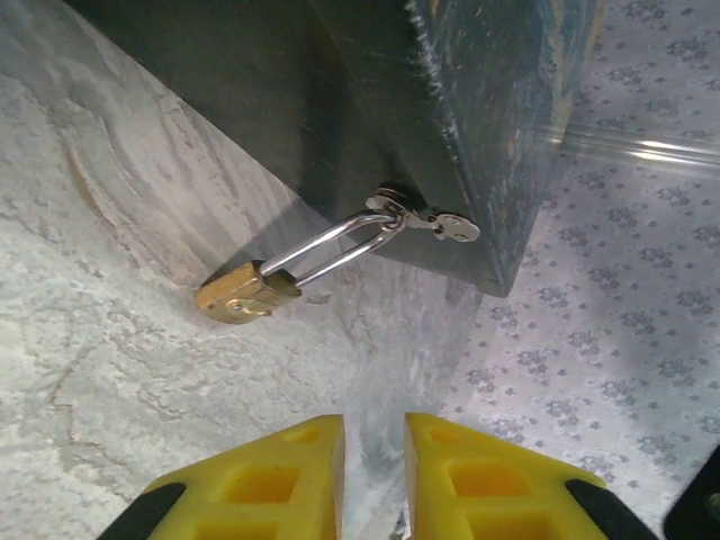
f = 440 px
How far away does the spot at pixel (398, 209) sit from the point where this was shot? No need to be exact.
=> 138 mm
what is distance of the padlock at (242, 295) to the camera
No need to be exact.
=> 148 mm
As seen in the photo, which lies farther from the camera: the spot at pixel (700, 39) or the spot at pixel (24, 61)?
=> The spot at pixel (700, 39)
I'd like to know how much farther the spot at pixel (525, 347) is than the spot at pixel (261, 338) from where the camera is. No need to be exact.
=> 528 mm
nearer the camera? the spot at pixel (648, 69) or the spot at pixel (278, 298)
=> The spot at pixel (278, 298)
